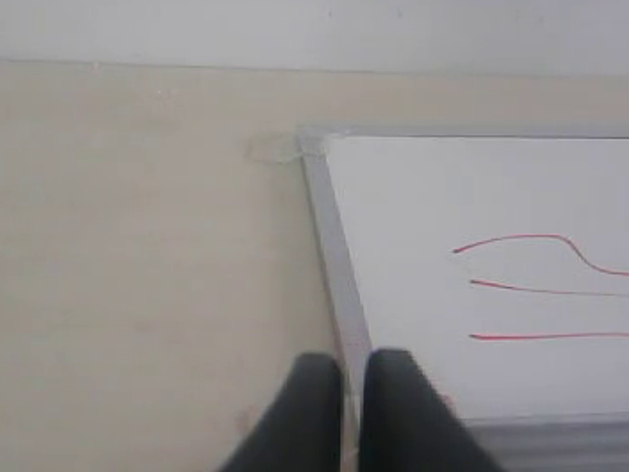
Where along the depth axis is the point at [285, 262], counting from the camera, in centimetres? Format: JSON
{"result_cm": 46.4}
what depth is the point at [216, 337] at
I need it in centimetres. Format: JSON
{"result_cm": 41.7}
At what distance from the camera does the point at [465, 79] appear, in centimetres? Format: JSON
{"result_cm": 69.7}
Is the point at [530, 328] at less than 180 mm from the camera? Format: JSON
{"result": false}
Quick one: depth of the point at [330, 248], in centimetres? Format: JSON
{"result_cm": 46.0}
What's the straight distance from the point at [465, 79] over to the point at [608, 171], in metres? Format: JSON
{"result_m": 0.184}
